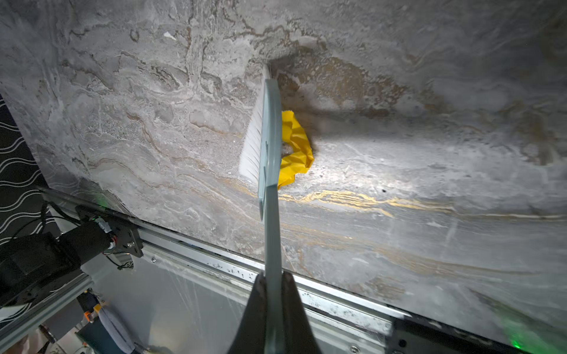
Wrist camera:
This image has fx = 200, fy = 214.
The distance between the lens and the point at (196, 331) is 0.407 meters.
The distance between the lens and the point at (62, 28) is 0.257 meters.
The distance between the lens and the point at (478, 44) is 0.111 meters.
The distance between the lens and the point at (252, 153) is 0.200 meters.
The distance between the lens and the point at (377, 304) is 0.202 meters.
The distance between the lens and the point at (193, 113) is 0.215 meters.
